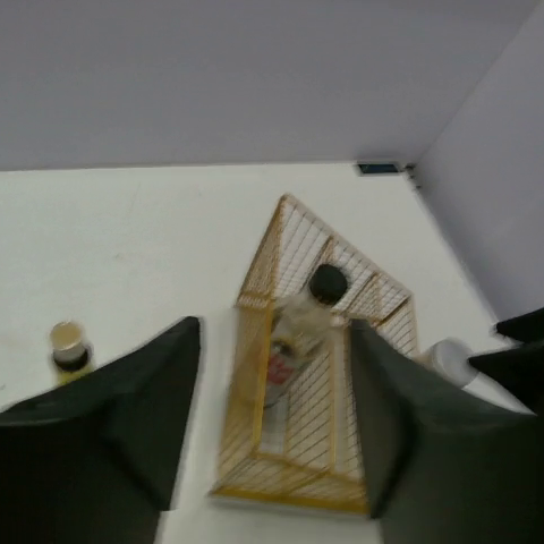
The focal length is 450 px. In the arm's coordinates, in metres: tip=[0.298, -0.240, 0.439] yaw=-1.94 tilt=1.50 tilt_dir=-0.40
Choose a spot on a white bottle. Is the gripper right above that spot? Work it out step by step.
White bottle: at (302, 316)
Where the gripper would land: (151, 503)
Offset right in the image ≈ 0.083 m
Offset up in the image ≈ 0.119 m
Image right, in the arm's axes = (cos(yaw), sin(yaw)) = (cos(-1.94), sin(-1.94)) = (-0.361, -0.933)
Image up, in the arm's axes = (-sin(yaw), cos(yaw)) = (0.933, -0.361)
Move = offset right * image right + offset up * image up = 0.083 * (-0.361, -0.933) + 0.119 * (0.933, -0.361) = (0.081, -0.120) m
Target = tip + move = (0.298, -0.240) + (0.081, -0.120) = (0.379, -0.360) m
Length of the move = sqrt(0.081^2 + (-0.120)^2) = 0.145 m
Lined up (within 0.02 m)? 0.145 >= 0.02, so no
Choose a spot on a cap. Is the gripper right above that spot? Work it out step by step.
Cap: at (329, 282)
Where the gripper would land: (151, 503)
Offset right in the image ≈ 0.088 m
Offset up in the image ≈ 0.125 m
Image right, in the arm's axes = (cos(yaw), sin(yaw)) = (cos(-1.94), sin(-1.94)) = (-0.361, -0.933)
Image up, in the arm's axes = (-sin(yaw), cos(yaw)) = (0.933, -0.361)
Move = offset right * image right + offset up * image up = 0.088 * (-0.361, -0.933) + 0.125 * (0.933, -0.361) = (0.085, -0.127) m
Target = tip + move = (0.298, -0.240) + (0.085, -0.127) = (0.383, -0.367) m
Length of the move = sqrt(0.085^2 + (-0.127)^2) = 0.153 m
Lined up (within 0.02 m)? 0.153 >= 0.02, so no
